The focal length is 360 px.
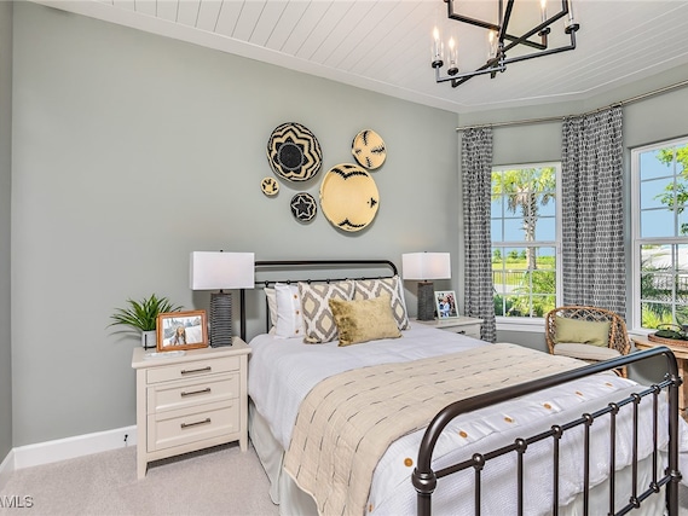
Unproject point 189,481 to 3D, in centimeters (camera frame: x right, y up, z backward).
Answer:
(-92, -133, -214)

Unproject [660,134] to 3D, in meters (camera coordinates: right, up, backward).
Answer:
(2.81, 1.09, -3.29)

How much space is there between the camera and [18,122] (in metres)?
2.26

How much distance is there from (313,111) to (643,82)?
9.94ft

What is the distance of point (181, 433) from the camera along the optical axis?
2251mm

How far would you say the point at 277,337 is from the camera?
8.61ft

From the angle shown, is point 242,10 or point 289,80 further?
point 289,80

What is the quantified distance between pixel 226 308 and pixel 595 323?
3265mm

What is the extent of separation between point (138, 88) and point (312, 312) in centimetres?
205

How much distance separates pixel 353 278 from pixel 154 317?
1.73m

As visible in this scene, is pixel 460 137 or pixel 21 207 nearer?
pixel 21 207

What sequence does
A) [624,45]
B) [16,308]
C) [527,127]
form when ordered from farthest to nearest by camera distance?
[527,127] > [624,45] > [16,308]

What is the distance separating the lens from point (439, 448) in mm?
1185

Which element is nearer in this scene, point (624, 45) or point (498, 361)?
point (498, 361)

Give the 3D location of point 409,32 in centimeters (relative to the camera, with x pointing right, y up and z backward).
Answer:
(48, 167, -269)

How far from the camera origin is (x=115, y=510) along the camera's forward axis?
6.18 feet

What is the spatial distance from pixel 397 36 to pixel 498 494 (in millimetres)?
2890

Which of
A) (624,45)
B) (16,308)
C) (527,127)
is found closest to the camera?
(16,308)

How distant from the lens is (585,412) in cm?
150

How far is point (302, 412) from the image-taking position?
169 centimetres

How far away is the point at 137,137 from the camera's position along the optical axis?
2594 mm

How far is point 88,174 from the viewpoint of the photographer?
8.04ft

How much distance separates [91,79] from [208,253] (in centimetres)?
145
